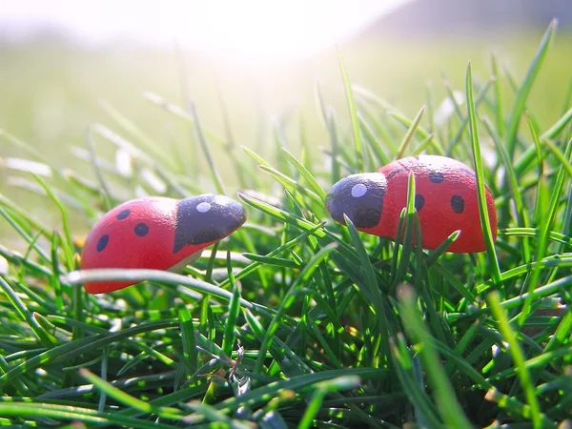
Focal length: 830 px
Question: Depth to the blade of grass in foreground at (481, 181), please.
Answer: Estimated at 9.2 centimetres.

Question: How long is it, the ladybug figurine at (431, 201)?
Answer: Best guess, 1.9 centimetres.

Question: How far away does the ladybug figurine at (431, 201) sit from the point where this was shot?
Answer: Looks like 9.4 centimetres.

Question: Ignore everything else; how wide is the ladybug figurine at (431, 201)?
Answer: roughly 1.0 centimetres

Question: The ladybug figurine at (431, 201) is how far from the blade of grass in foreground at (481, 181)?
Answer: It's about 0.6 centimetres.

